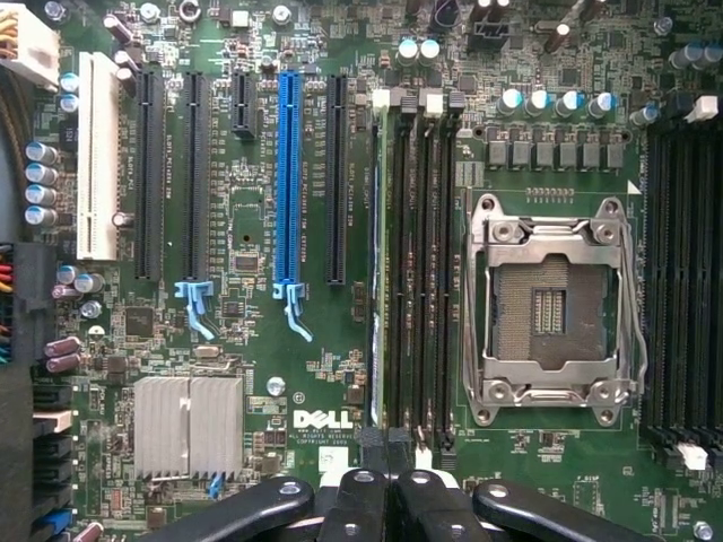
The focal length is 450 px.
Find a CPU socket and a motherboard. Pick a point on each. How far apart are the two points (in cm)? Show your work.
CPU socket: pixel (548, 294), depth ≈ 20.0 cm
Motherboard: pixel (324, 223), depth ≈ 20.1 cm
Gap in the image plane ≈ 10.6 cm
Depth gap = 20.1 - 20.0 = 0.1 cm
Straight-line distance = sqrt(gap in the image plane^2 + depth gap^2) = sqrt(10.6^2 + 0.1^2) = 10.6 cm
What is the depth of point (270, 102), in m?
0.200
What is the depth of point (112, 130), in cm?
19.4
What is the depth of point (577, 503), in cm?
20.4
